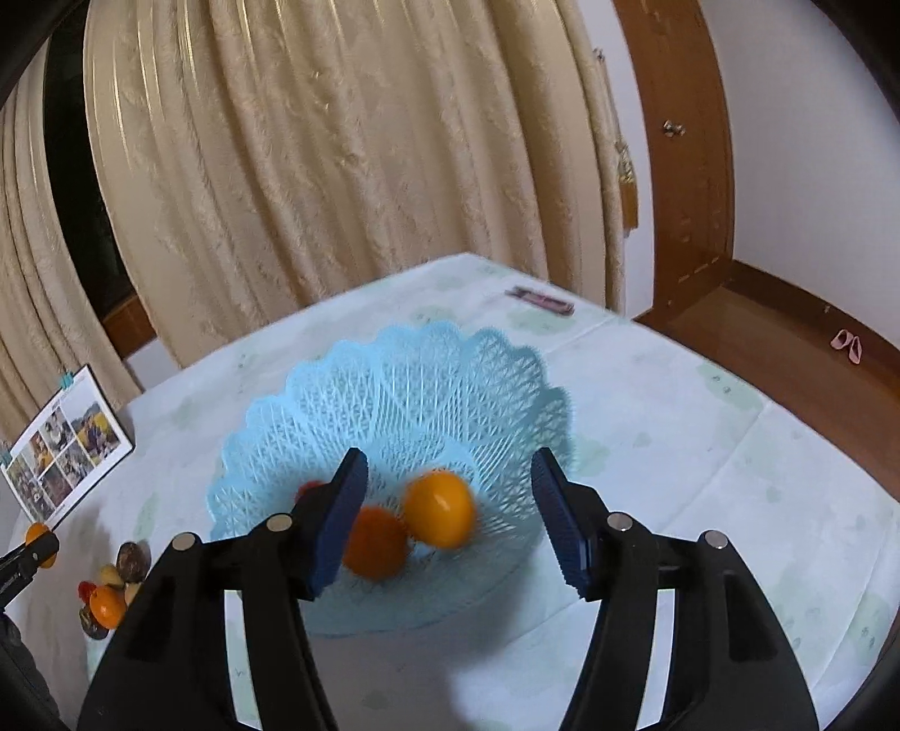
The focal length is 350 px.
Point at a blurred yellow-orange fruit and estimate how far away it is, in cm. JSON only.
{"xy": [440, 508], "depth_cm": 14.7}
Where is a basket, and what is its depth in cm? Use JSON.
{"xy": [394, 394], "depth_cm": 26.3}
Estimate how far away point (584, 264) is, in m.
0.846
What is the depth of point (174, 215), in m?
0.471
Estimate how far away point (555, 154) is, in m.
0.693
